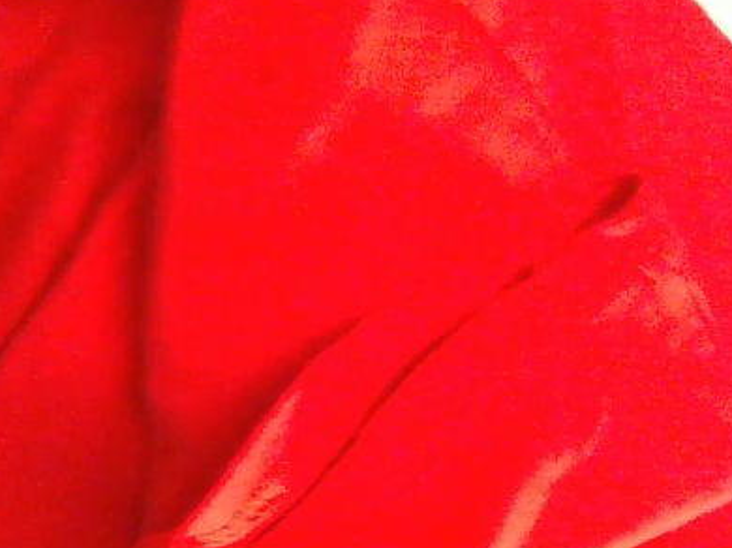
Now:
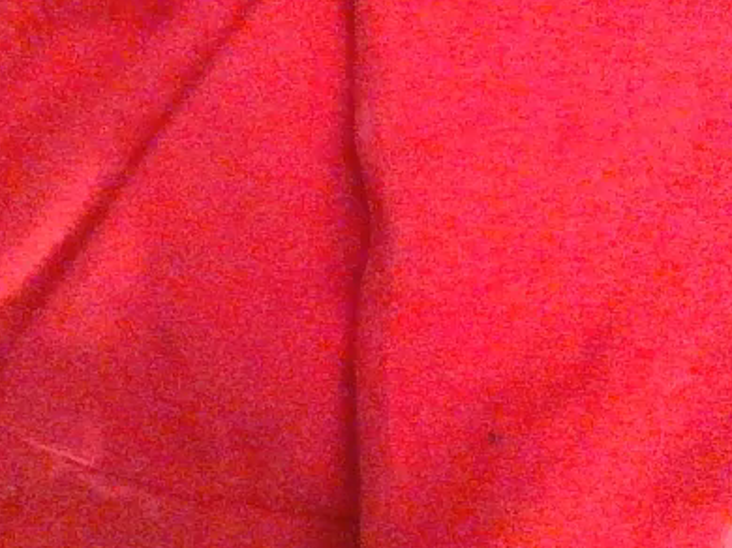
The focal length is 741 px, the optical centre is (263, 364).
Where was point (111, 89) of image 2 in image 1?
out of view
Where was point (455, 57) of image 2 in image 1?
[229, 335]
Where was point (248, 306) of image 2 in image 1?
out of view
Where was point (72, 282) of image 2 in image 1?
out of view
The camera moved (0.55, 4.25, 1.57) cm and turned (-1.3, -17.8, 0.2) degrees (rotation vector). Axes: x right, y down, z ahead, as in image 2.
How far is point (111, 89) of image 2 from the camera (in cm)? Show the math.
Match in image 1: out of view, so can't triangulate
Depth by eye ~ 11.6 cm
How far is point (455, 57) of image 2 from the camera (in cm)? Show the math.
Match in image 1: (229, 335)
Lens distortion: small
Without the rotation = (229, 335) rotated by (1.3, 17.8, -0.2) degrees = (464, 316)
Parallax in y = 316 - 57 = 259 px
Pixels from centre = 316 - 364 = -48 px
Depth = (focal length * move down - pixels from centre * move ahead) / parallax = (741 * 4.25 - (-48) * 1.57) / 259 = (3149.25 - (-75.36)) / 259 = 3224.61 / 259 = 12.5 cm
